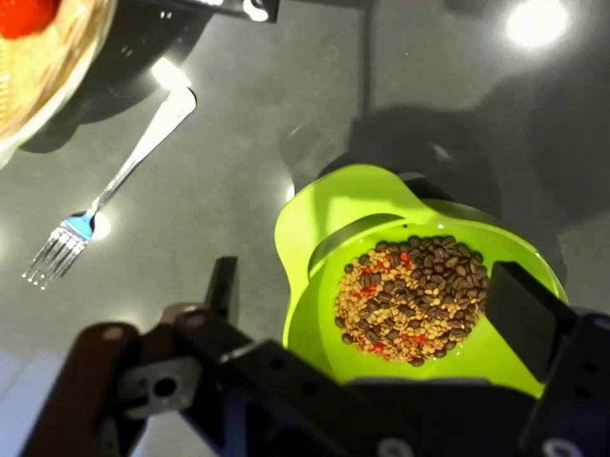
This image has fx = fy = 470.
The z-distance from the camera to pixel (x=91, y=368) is 9.2 centimeters.
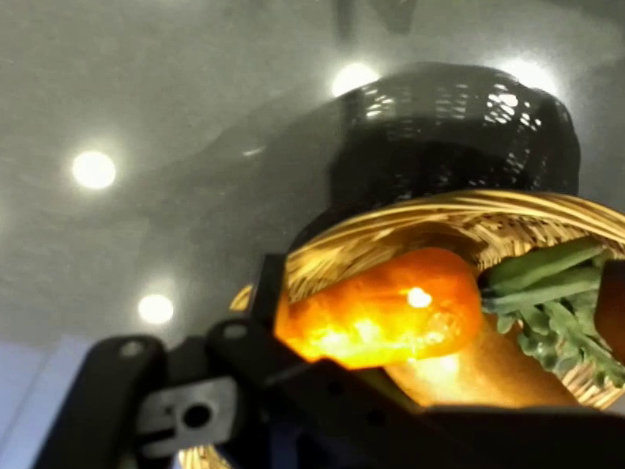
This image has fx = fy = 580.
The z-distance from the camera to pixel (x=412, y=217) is 20.5 centimeters.
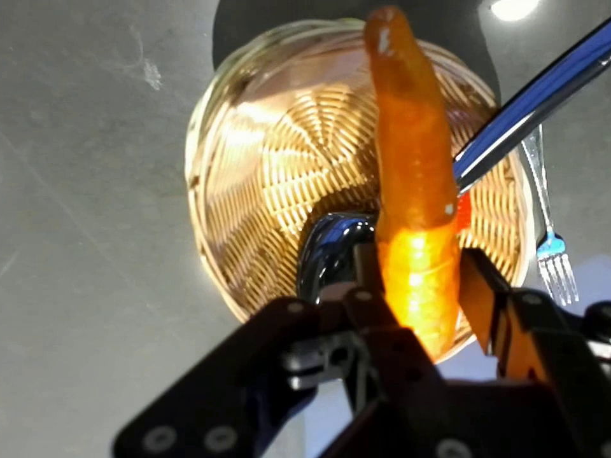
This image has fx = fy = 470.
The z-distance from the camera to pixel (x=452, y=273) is 15.7 centimeters.
